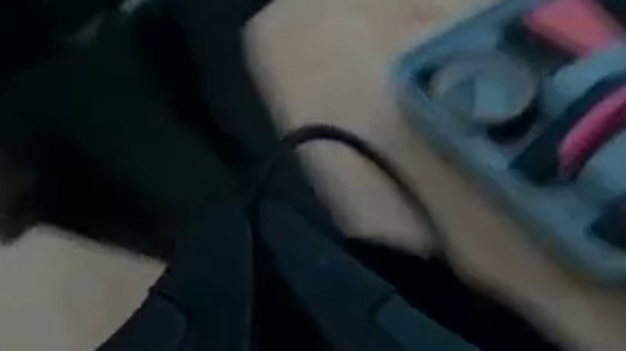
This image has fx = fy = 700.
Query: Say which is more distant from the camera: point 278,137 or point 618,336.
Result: Point 618,336
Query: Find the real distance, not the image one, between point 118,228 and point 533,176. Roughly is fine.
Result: 18 cm
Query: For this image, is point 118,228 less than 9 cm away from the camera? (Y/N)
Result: N
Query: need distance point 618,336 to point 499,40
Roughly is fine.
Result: 13 cm
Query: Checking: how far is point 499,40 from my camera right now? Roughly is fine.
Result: 32 cm
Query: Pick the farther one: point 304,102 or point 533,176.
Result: Point 304,102
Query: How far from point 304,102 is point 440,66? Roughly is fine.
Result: 6 cm
